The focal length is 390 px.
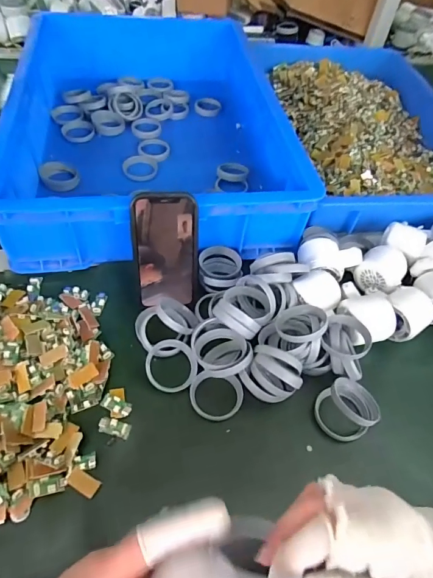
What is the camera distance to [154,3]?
1.103 meters

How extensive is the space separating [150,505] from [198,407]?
105 mm

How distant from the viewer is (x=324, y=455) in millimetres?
429

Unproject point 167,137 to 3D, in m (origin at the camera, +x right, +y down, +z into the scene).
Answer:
(-0.096, -0.298, 0.764)

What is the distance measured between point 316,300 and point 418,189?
35.4 centimetres

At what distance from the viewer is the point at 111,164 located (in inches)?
27.21

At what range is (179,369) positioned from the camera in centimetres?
46.2

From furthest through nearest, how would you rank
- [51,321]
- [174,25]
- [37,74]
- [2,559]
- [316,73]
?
[174,25] → [316,73] → [37,74] → [51,321] → [2,559]

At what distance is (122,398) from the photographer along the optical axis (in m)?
0.422

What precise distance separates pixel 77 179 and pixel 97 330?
1.014 feet

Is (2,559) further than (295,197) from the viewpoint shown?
No

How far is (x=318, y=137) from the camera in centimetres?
74.2

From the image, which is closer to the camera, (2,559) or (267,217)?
(2,559)

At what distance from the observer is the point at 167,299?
49.8 centimetres

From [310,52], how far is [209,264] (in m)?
0.810

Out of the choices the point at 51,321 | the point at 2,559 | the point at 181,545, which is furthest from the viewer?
the point at 51,321

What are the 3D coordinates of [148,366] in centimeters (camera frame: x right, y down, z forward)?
(-7.8, 8.8, 44.5)

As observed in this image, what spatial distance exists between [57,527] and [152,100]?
779 millimetres

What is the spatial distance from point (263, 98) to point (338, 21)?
0.670 m

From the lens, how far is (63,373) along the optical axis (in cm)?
43.5

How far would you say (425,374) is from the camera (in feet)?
1.832

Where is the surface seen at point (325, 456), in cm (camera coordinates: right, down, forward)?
(12.1, 18.5, 43.1)

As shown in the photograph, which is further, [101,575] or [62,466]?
[62,466]
